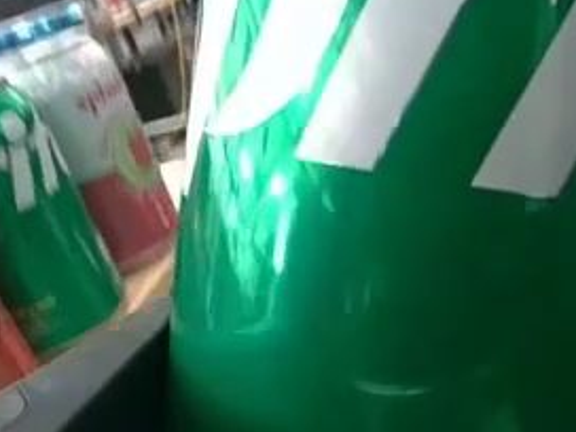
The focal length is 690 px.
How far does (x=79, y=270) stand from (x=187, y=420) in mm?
232

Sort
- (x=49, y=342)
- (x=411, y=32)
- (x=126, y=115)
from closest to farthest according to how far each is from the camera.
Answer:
(x=411, y=32) < (x=49, y=342) < (x=126, y=115)

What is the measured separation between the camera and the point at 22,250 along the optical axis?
0.931 feet

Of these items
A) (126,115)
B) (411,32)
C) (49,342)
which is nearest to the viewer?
(411,32)

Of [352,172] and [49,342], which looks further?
[49,342]

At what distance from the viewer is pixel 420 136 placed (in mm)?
64

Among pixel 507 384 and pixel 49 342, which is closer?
pixel 507 384

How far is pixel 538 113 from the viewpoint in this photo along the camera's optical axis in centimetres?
6.3

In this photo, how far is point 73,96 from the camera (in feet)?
1.089

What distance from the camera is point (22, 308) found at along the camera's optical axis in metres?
0.289

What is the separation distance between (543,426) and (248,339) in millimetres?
32

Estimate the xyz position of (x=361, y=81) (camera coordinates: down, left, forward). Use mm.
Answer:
(-13, -7, 65)

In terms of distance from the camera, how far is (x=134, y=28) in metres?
4.347

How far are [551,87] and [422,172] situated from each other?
1.4 centimetres

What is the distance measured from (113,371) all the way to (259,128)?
0.033m

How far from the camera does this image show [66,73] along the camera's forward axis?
0.332 metres

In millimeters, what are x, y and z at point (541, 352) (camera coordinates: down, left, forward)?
(14, -26, 69)

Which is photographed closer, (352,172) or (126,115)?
(352,172)

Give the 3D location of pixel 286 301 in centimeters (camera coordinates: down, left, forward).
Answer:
(0.9, 0.0, 7.1)

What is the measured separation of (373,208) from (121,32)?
178.26 inches

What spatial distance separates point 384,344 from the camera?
0.068m

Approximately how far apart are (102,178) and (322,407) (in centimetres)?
28.7

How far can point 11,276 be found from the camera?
0.284 m
